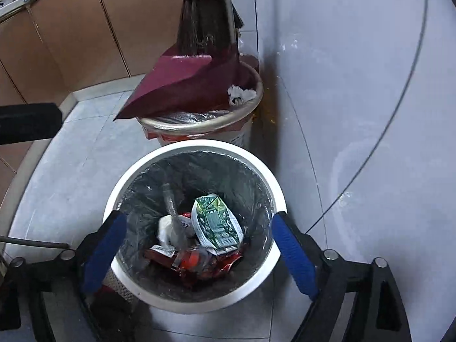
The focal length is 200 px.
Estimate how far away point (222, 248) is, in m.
0.32
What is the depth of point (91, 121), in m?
0.90
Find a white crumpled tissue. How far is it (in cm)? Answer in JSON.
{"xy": [166, 229], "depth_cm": 33.2}
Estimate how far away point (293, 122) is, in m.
0.29
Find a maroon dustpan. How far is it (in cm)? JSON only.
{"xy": [182, 86], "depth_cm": 30.3}
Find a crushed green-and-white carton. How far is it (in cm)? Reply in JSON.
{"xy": [217, 222], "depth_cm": 34.7}
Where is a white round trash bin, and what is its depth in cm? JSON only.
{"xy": [124, 180], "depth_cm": 29.9}
